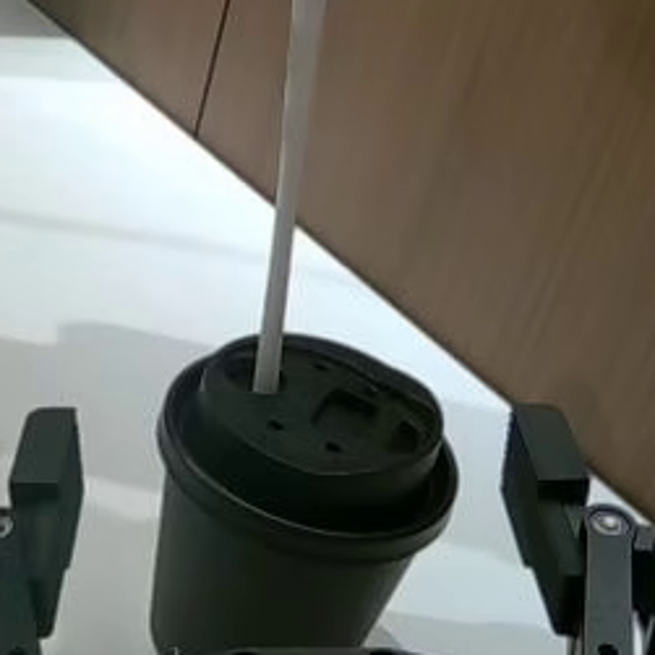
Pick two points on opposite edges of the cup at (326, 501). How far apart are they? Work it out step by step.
Real span: about 8.0 cm
Endpoints: (162, 495), (449, 507)
Apparent span = sqrt((449 - 162)^2 + (507 - 495)^2) = 287 px
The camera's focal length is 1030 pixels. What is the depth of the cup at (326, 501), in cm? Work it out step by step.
Distance = focal length * real span / apparent span = 1030 * 8.0 / 287 = 28.7 cm
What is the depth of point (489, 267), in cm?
55.2
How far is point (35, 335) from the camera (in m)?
0.492
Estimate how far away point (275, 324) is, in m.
0.295
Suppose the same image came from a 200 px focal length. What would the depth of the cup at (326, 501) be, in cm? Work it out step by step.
Distance = focal length * real span / apparent span = 200 * 8.0 / 287 = 5.6 cm
